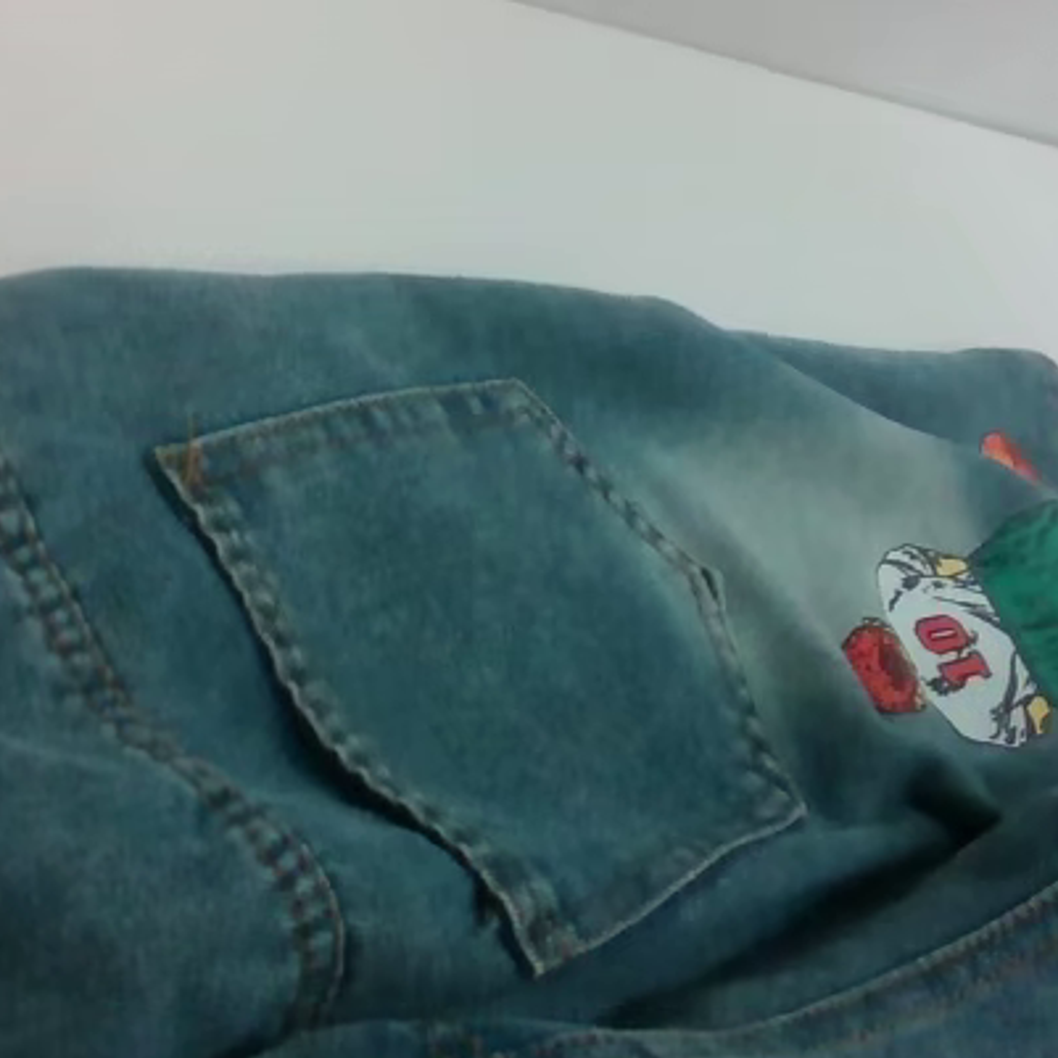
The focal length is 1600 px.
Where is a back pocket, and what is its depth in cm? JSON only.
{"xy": [486, 631], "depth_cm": 31.2}
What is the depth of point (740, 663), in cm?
35.4
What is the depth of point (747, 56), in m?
0.54
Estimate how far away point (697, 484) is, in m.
0.39
